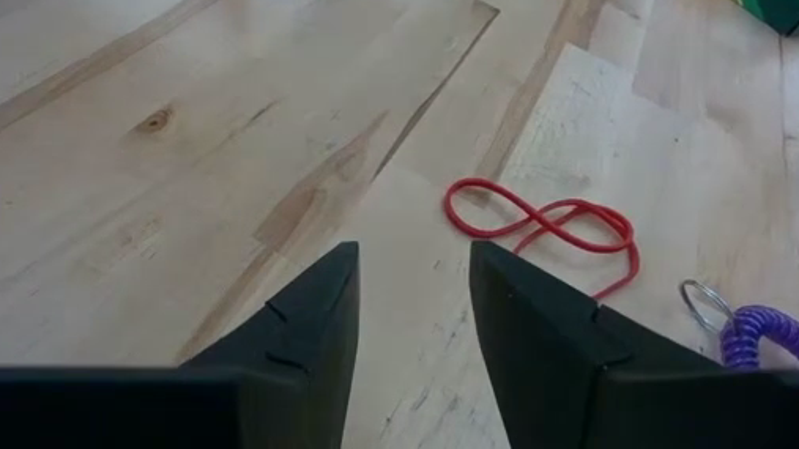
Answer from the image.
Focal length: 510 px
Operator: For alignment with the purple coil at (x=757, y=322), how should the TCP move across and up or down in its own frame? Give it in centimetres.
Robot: 12.9 cm to the right / 5.9 cm down
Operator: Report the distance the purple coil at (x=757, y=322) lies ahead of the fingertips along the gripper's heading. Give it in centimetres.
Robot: 5.7 cm
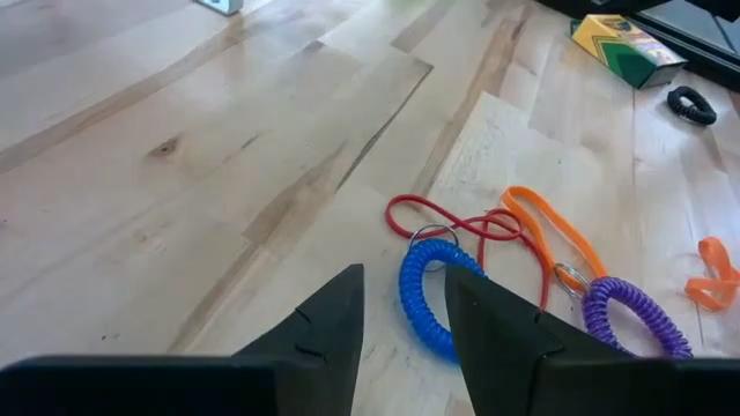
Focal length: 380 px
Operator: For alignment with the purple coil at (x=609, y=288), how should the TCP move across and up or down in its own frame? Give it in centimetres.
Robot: 10.9 cm to the right / 4.5 cm down
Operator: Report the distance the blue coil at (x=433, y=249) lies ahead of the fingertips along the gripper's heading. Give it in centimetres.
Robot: 6.4 cm
